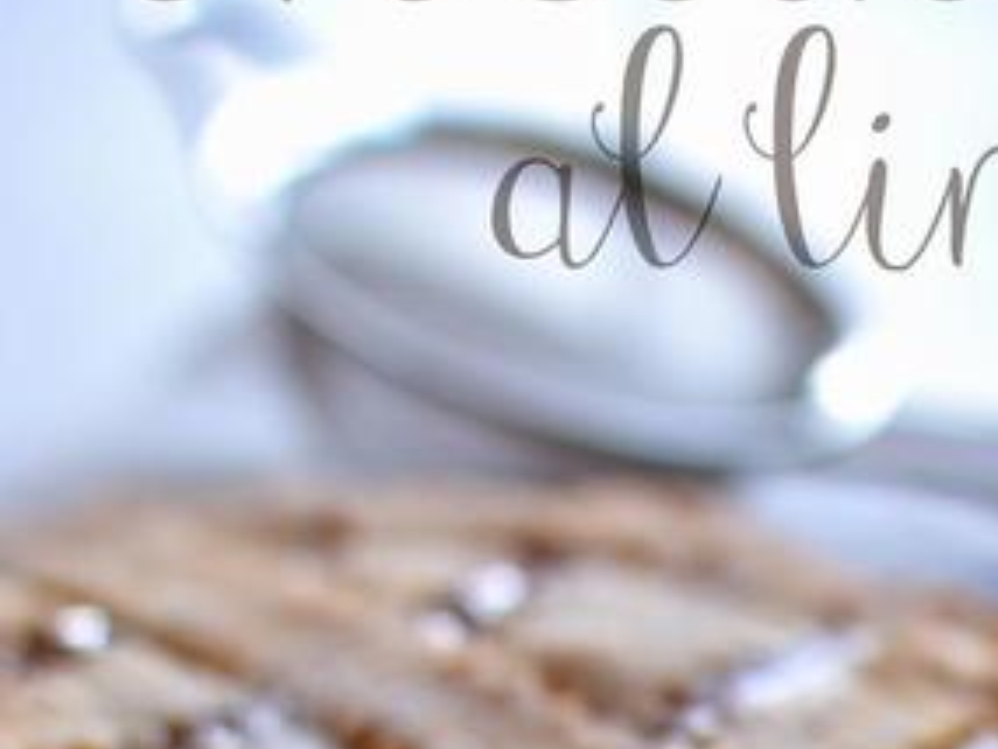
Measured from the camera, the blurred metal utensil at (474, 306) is 60.5 cm away.
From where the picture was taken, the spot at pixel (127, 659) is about 48.6 cm away.
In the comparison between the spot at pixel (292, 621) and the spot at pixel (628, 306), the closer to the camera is the spot at pixel (292, 621).
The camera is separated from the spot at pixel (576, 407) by 58.1 cm.
